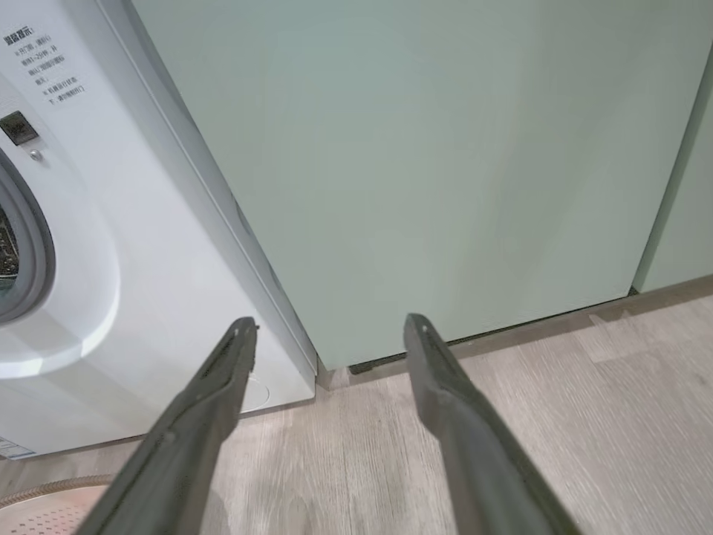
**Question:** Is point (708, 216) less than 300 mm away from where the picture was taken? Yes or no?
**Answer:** No.

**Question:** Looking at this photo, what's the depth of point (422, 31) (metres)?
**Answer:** 0.257 m.

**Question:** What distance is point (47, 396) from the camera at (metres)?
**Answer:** 0.469 m.

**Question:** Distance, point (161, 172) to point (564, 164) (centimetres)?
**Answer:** 35.9 cm.

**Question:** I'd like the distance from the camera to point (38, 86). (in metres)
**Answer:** 0.225 m.

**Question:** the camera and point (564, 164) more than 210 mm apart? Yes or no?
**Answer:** Yes.

